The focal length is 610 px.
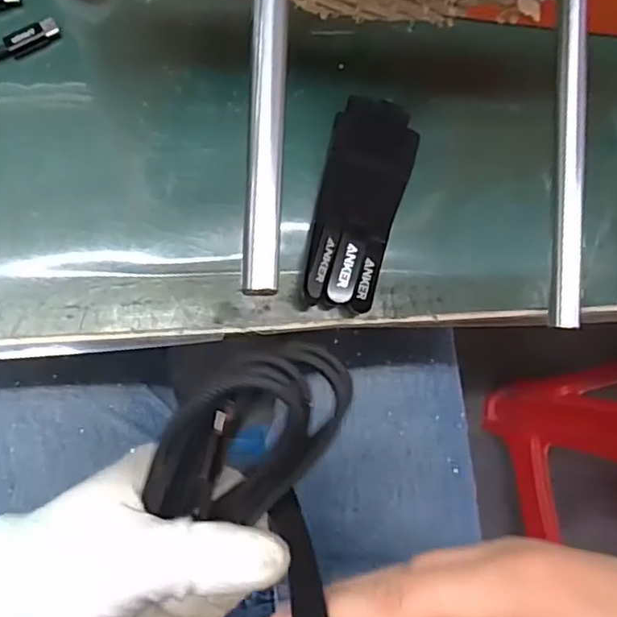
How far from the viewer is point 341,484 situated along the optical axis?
0.480 metres

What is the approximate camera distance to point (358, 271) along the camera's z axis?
291 millimetres

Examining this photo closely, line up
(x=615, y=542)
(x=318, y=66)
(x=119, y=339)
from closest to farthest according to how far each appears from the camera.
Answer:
(x=119, y=339) → (x=318, y=66) → (x=615, y=542)

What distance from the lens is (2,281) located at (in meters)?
0.272

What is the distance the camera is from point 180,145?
0.295 metres

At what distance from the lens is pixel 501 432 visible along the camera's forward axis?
1.075 metres

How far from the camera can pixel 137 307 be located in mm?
282

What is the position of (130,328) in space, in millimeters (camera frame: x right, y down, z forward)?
(-84, 9, 280)

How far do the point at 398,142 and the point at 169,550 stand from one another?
21.1 centimetres

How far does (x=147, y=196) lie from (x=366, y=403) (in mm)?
281

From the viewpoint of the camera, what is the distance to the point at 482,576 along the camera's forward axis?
0.594 ft

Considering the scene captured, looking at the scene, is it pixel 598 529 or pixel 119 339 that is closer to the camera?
pixel 119 339

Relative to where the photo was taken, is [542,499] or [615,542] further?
[615,542]

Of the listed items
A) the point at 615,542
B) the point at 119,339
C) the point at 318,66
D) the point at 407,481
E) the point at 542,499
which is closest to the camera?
the point at 119,339

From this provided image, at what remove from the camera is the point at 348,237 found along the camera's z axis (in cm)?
29.4

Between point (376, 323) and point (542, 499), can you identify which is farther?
point (542, 499)

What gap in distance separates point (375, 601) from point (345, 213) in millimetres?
173

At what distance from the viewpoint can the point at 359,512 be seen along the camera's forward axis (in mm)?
469

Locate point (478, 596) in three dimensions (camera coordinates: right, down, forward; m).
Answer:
(0.048, 0.082, 0.176)

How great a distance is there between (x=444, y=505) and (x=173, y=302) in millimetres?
309

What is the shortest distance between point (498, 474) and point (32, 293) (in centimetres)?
97.6

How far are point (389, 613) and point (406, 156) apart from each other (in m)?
0.207

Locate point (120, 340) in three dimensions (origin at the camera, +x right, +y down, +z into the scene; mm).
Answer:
(-88, 15, 279)
